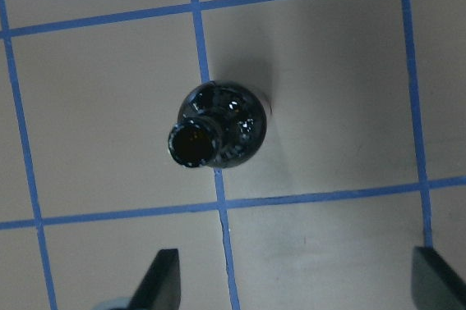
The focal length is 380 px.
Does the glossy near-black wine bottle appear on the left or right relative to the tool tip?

left

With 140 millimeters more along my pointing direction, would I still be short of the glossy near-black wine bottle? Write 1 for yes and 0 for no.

0

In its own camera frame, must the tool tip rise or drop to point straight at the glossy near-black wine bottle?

up

